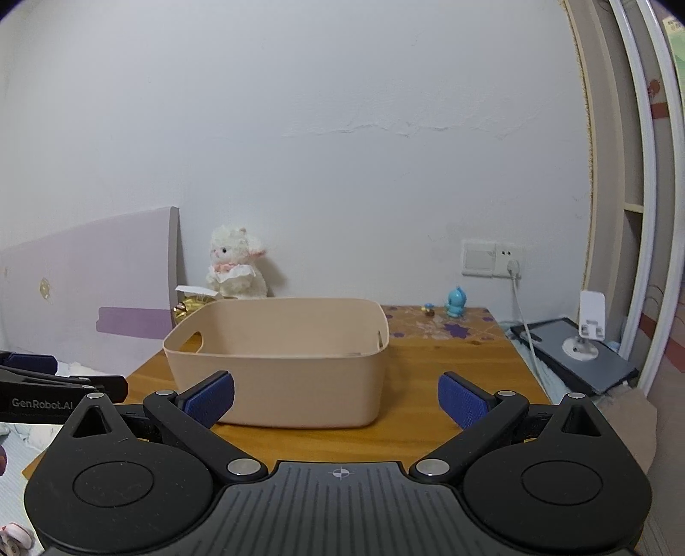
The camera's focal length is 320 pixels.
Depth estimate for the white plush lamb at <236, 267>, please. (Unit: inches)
around 29.3 inches
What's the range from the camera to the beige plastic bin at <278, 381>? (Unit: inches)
around 14.0 inches
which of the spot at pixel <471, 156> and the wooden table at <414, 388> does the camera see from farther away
the spot at pixel <471, 156>
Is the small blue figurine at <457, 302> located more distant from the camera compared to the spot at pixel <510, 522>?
yes
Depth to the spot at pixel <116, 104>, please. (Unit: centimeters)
around 74.4 centimeters
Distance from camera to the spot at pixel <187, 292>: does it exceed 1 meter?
no
